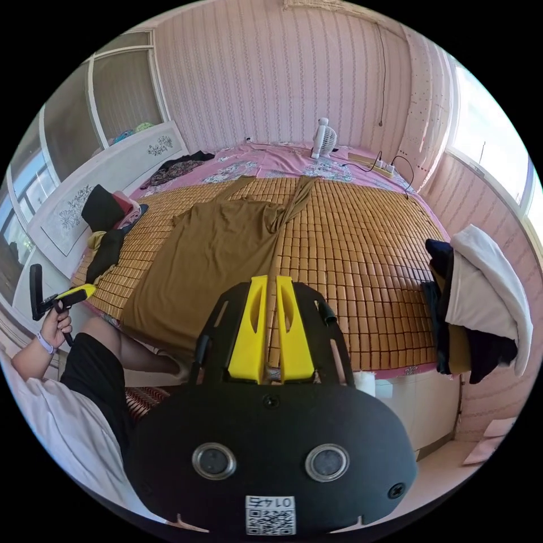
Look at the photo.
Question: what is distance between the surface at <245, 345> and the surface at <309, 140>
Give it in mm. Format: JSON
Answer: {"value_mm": 1884}

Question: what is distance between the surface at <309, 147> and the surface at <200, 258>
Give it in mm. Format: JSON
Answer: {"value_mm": 1360}

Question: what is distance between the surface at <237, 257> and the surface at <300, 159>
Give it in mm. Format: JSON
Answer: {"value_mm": 948}

